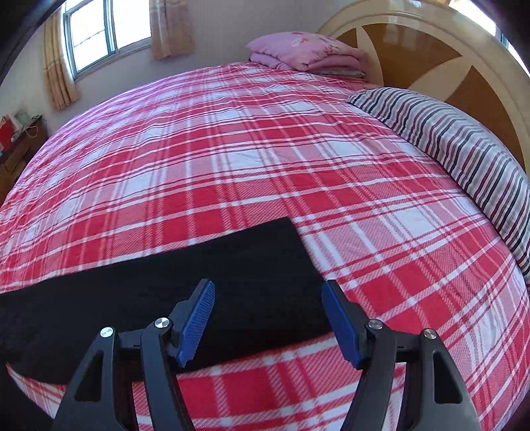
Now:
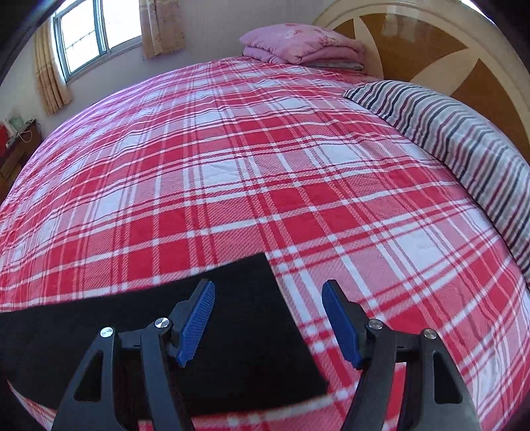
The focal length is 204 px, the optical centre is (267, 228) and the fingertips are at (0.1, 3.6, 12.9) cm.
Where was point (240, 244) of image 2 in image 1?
[268, 212]
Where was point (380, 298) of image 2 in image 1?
[384, 254]
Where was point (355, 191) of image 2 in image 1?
[358, 177]
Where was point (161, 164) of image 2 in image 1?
[189, 151]
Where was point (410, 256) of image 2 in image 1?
[406, 226]
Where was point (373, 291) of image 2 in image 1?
[378, 248]
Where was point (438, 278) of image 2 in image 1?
[431, 244]
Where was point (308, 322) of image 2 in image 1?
[328, 271]
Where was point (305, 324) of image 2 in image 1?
[325, 272]
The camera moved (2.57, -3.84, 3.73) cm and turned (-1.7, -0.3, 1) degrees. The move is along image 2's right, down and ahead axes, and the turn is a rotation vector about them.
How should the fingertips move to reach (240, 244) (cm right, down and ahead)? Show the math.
In image 1: (268, 212)
Lens distortion: small
Without the rotation = (268, 212) rotated by (1.7, 0.3, -1) degrees = (269, 206)
Shift in y = 206 − 244 = -38 px
Pixels from centre = 206 − 228 = -22 px
Depth = (focal length × move down − pixels from centre × move ahead) ÷ shift = (204 × (-3.84) − (-22) × 3.73) ÷ (-38) = (-783.36 − (-82.06)) ÷ (-38) = -701.3 ÷ (-38) = 18.5 cm
Right of the camera = (x − centre x) × depth ÷ focal length = (240 − 267) × 18.5 ÷ 204 = -2.4 cm
Down from the camera = (y − centre y) × depth ÷ focal length = (244 − 228) × 18.5 ÷ 204 = 1.5 cm
From the fingertips = (right, down, depth) − fingertips = (-2.4, 1.5, 18.5) − (0.1, 3.6, 12.9) = (-2.5, -2.1, 5.6) cm
Between the fingers? no
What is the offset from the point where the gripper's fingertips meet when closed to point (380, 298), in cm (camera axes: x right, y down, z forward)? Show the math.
In image 1: (384, 254)
Lens distortion: too large to triangulate
Estimated depth ≈ 14.0 cm
Right of the camera ≈ 9.2 cm
Down from the camera ≈ 5.7 cm
From the fingertips = (right, down, depth) − fingertips = (9.2, 5.7, 14.0) − (0.1, 3.6, 12.9) = (9.1, 2.1, 1.1) cm
Between the fingers? no
